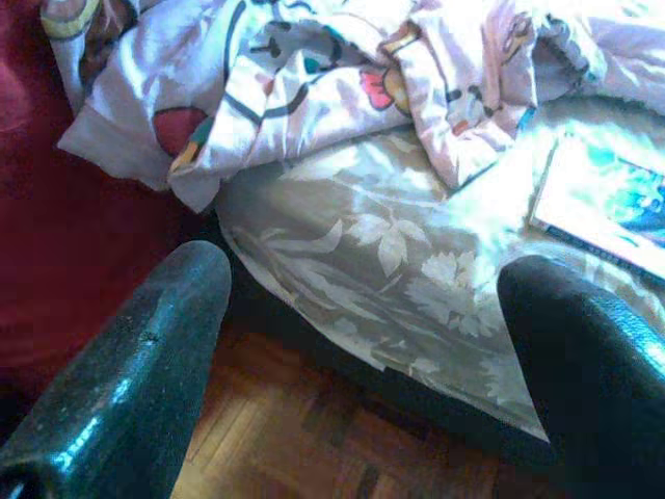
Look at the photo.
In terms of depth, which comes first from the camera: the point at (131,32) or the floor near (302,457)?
point at (131,32)
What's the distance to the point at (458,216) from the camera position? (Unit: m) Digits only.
0.429
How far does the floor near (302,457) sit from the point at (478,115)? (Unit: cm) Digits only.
57.2
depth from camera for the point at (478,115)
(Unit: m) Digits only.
0.471
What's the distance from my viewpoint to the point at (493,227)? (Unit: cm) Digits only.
42.9
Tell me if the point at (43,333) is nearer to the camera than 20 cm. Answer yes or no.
no
